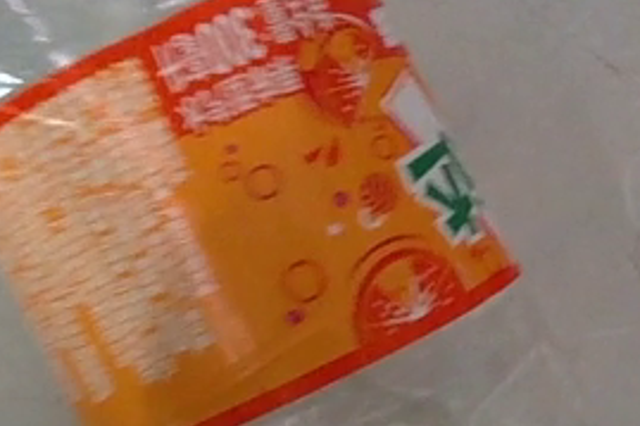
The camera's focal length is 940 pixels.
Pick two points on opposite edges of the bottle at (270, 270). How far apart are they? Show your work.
Real size ≈ 5.1 cm
Edges: (61, 381), (465, 168)
Apparent size = √((465 − 61)² + (381 − 168)²) = 457 px
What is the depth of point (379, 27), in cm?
10.5
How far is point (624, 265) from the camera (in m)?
0.165
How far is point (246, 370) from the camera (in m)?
0.093
